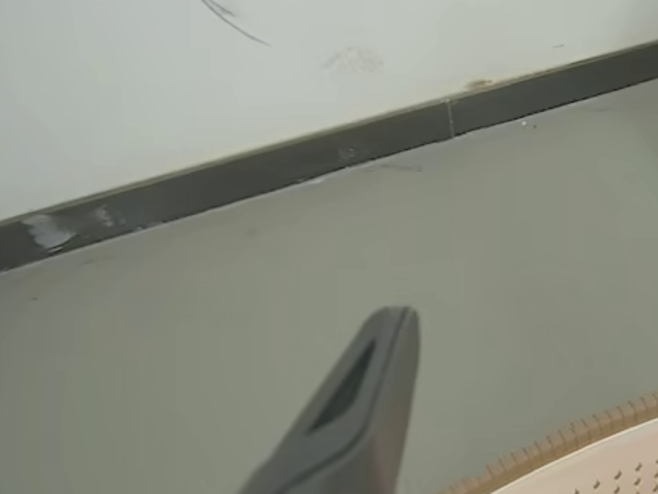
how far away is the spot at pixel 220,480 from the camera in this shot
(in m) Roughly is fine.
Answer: About 0.57 m
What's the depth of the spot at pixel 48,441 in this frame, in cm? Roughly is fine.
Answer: About 63 cm
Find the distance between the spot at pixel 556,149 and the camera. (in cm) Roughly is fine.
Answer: About 73 cm
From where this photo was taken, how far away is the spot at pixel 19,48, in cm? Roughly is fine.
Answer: About 65 cm
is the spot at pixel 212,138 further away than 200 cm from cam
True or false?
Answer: False
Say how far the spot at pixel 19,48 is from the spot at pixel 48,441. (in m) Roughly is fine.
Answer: About 0.29 m
